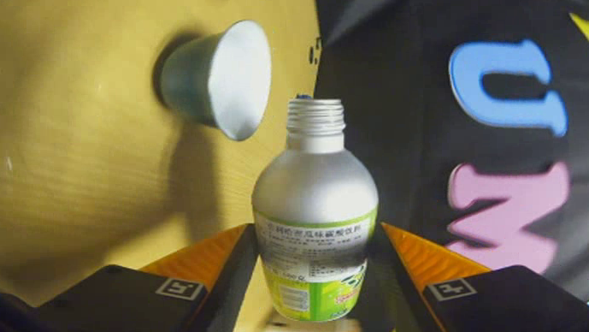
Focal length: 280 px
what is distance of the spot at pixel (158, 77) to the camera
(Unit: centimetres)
13 centimetres
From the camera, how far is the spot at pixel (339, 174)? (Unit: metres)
0.12 metres
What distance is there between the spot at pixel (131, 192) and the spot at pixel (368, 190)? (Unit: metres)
0.11 metres
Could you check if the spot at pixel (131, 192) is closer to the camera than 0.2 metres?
yes
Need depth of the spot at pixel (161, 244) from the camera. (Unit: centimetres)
15 centimetres
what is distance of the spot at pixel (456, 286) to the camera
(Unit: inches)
3 inches
